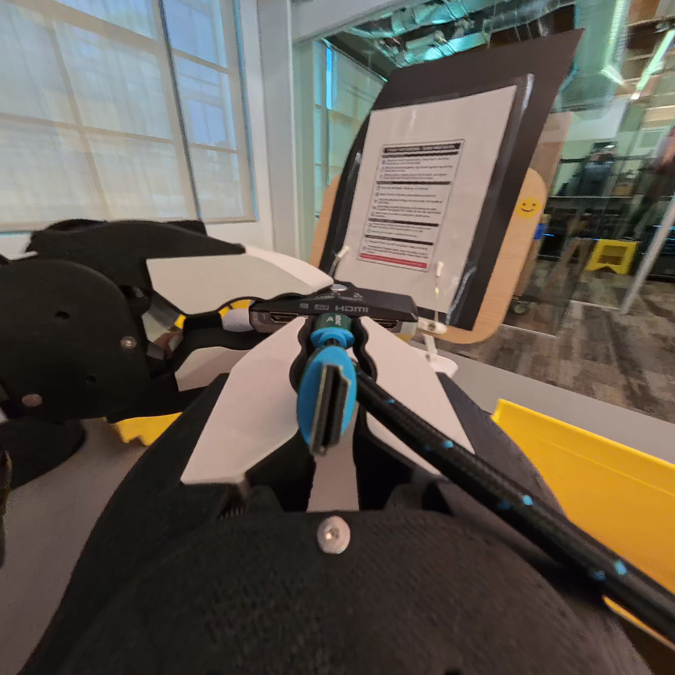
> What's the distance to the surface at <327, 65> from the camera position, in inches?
Approximately 146.3 inches.
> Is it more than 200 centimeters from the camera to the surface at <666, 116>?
Yes
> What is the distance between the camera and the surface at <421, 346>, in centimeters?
About 63.5 centimeters.
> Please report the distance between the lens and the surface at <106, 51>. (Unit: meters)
It's 2.109 meters away.
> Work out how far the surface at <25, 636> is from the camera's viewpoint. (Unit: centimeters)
21.1 centimeters or so.
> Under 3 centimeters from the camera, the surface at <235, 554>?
No
